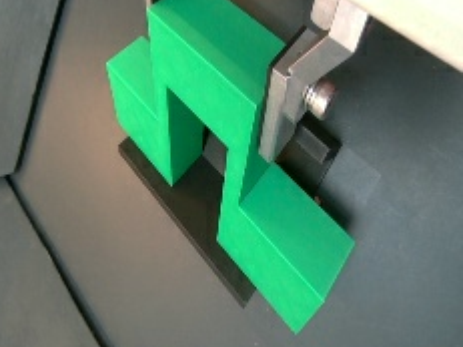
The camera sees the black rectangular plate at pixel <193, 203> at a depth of 20.7 centimeters.
